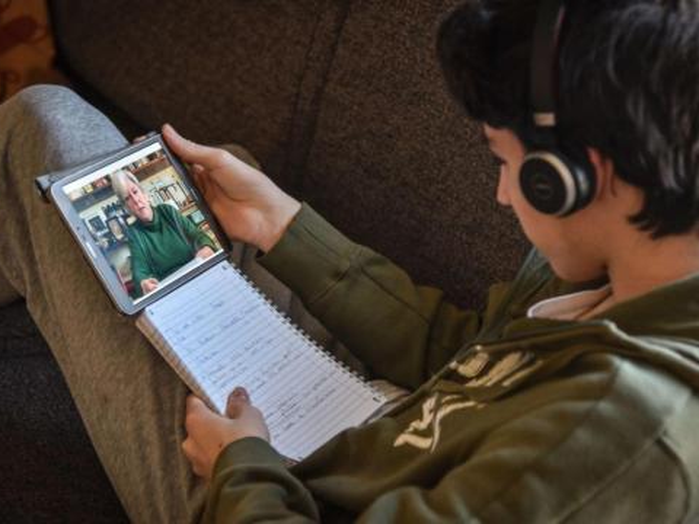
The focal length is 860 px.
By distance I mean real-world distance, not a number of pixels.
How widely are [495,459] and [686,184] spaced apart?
0.83 feet

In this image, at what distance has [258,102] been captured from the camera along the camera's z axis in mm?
1349

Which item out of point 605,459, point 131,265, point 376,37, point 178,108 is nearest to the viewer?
point 605,459

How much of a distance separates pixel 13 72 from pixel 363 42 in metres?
0.74

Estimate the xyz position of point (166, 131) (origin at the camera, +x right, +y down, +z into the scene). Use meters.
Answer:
(-0.22, -0.15, 1.02)

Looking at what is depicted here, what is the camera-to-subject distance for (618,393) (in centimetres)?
61

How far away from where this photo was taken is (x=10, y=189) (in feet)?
3.45

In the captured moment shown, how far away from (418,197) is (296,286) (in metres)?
0.24

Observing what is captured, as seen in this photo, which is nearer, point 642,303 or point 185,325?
point 642,303

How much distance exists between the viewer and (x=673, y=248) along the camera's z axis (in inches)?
27.7

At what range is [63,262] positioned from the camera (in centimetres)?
97

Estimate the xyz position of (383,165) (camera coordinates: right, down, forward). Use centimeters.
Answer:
(5, -13, 119)

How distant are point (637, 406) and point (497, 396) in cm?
15

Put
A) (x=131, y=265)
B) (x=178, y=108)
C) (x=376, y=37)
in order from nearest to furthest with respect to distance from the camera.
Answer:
1. (x=131, y=265)
2. (x=376, y=37)
3. (x=178, y=108)

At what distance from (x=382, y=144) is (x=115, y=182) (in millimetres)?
393

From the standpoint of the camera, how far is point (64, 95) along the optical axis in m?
1.10

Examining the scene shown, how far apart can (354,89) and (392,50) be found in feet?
0.27

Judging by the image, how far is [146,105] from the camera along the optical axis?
1525 millimetres

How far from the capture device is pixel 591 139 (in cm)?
64

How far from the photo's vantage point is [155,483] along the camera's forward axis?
0.90m

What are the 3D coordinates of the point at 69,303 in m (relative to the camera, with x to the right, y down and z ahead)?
(-0.31, 0.05, 0.96)

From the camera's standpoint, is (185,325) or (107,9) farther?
(107,9)
